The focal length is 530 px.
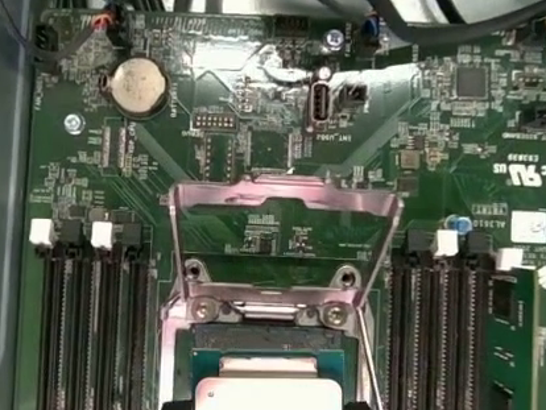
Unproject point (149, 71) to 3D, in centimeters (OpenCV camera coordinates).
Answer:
(-4.4, -4.8, 18.6)

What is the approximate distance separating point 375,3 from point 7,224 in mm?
143

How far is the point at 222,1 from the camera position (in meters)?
0.208

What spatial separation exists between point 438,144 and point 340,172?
0.123 ft

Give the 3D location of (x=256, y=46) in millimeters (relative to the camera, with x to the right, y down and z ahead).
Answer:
(-6, -59, 194)

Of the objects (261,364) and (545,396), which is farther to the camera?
(545,396)

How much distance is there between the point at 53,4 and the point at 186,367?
0.149 metres

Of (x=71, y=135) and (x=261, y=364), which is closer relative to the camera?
(x=261, y=364)

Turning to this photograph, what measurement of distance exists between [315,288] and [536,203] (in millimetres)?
87

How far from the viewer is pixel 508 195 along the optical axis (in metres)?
0.198

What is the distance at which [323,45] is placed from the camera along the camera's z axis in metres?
0.196

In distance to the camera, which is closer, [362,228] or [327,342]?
[327,342]

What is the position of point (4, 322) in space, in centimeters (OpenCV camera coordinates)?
(-9.4, 4.1, 17.6)

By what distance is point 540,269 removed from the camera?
197 millimetres

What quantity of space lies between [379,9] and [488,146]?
0.069 m

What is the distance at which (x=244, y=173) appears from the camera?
0.629 ft

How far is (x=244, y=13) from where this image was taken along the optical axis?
0.639ft

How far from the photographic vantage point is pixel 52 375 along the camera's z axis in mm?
181

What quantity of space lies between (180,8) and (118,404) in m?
0.152

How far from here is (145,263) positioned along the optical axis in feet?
0.611

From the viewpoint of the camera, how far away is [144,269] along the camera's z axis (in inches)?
7.31
